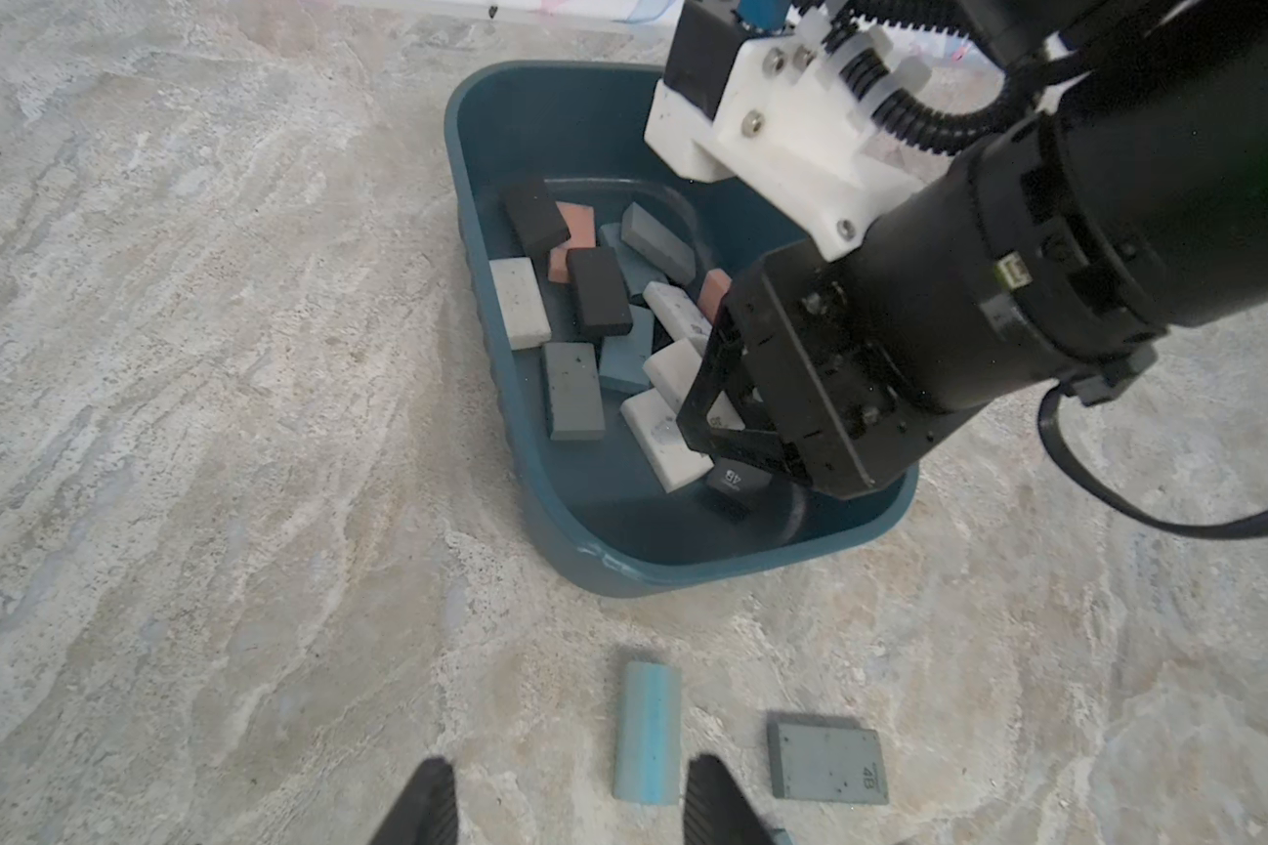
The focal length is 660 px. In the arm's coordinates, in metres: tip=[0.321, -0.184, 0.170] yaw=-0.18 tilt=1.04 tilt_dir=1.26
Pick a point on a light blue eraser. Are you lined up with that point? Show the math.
Light blue eraser: pixel (646, 730)
Spot straight below the gripper: (471, 819)
Error right in the picture ≈ 0.060 m
Error up in the picture ≈ 0.026 m
Picture right, in the arm's axes = (cos(yaw), sin(yaw)) = (cos(-0.18), sin(-0.18)) = (0.984, -0.179)
Picture up, in the arm's axes = (-sin(yaw), cos(yaw)) = (0.179, 0.984)
Move = error right × picture right + error up × picture up = 0.060 × (0.984, -0.179) + 0.026 × (0.179, 0.984) = (0.064, 0.015) m
Target = tip + move = (0.321, -0.184) + (0.064, 0.015) = (0.385, -0.169) m
Distance to move = √(0.064² + 0.015²) = 0.066 m
Lined up (within 0.02 m)? 0.066 ≥ 0.02, so no
